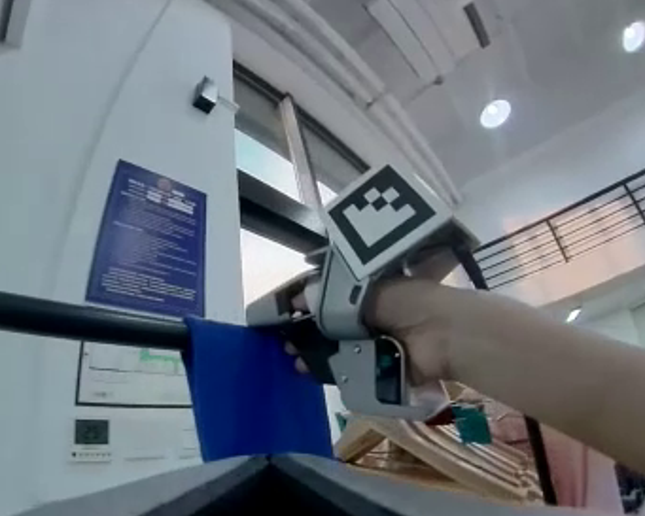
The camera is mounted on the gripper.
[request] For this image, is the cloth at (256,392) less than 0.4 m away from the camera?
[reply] yes
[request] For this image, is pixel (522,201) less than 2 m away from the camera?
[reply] no
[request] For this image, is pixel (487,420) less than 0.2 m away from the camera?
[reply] no
